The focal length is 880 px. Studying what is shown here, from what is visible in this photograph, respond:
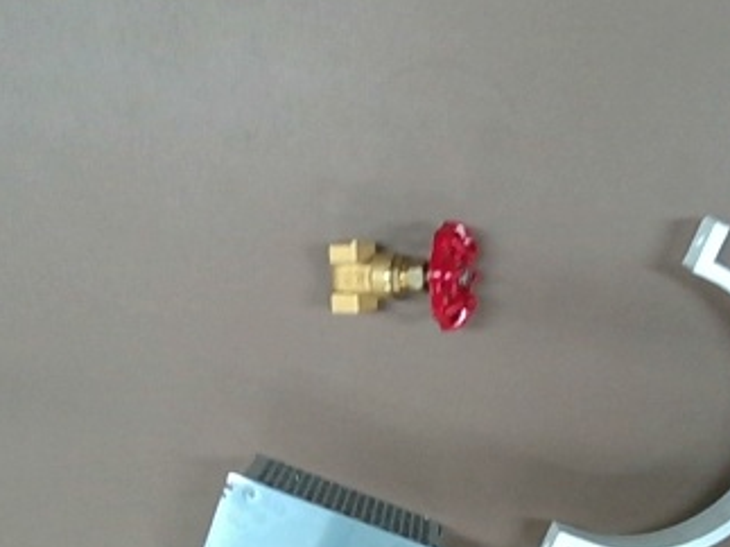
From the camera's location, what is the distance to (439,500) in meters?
0.466

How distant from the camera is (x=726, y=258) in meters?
0.437

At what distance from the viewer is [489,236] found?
44.8 cm

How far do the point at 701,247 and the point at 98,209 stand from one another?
304mm

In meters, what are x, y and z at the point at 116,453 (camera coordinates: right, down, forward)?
(-0.137, 0.100, 0.482)

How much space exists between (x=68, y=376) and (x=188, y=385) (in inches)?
2.61

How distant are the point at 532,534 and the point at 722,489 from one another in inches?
4.09

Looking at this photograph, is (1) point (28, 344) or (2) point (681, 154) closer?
(2) point (681, 154)

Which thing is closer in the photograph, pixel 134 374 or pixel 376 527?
pixel 376 527

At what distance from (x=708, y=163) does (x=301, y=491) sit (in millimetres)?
262

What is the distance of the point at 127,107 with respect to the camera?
45.9cm

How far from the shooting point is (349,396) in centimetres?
46.5

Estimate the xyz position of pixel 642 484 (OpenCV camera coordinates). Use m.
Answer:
(0.149, 0.113, 0.454)

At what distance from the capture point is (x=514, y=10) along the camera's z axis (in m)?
0.435

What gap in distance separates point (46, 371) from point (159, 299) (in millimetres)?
77

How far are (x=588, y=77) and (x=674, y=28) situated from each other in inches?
1.80

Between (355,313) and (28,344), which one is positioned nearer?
(355,313)

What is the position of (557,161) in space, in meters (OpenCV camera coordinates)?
(0.096, -0.055, 0.441)

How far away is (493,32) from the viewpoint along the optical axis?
17.22 inches

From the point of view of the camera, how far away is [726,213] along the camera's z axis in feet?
1.427

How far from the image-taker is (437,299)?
0.409 m
